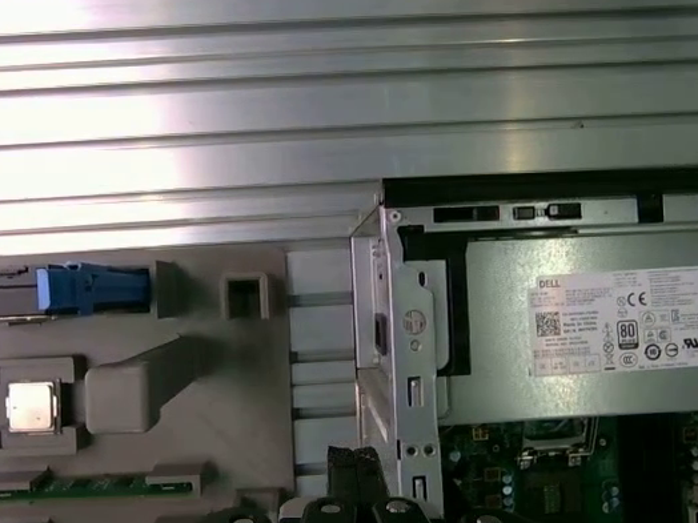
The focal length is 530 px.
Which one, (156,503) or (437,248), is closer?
(437,248)

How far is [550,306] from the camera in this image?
8.77 inches

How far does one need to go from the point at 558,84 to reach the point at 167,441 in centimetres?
37.9

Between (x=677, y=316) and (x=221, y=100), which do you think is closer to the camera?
(x=677, y=316)

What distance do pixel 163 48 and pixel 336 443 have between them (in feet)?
1.011

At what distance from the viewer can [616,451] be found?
0.365 m

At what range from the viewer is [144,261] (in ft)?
1.178

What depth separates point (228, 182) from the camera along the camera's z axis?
14.64 inches

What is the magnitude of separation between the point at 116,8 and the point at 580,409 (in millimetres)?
389

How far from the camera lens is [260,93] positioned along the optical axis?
0.376 m

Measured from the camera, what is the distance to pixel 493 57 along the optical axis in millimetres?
390

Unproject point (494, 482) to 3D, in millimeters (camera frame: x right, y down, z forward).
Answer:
(98, 149, 356)

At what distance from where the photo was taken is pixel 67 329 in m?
0.351

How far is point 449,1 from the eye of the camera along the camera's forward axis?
388mm

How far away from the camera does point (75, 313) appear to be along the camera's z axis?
23.1 centimetres

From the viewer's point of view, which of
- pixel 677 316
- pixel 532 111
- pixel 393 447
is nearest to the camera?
pixel 393 447

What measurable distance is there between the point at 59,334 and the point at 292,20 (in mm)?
277

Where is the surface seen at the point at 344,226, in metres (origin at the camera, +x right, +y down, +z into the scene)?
(-0.004, -0.025, 0.377)

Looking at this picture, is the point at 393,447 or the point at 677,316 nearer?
the point at 393,447

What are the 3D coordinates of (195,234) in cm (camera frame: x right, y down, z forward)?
(-10.9, -1.9, 36.9)

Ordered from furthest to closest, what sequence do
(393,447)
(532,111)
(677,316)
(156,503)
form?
(532,111), (156,503), (677,316), (393,447)

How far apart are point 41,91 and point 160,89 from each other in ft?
0.279

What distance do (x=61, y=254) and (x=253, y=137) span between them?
0.518 feet
